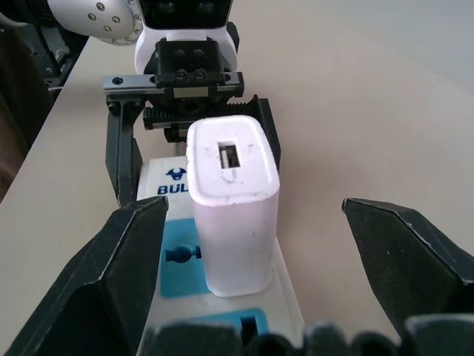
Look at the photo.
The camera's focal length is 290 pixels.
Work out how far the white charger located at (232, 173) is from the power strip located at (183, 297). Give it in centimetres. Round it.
5 centimetres
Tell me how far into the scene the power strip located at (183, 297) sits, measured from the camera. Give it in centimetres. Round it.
10 centimetres
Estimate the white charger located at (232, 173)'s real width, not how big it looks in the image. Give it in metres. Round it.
0.02 metres
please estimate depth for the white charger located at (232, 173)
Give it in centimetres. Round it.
8 centimetres
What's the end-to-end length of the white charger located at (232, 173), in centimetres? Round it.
6 centimetres
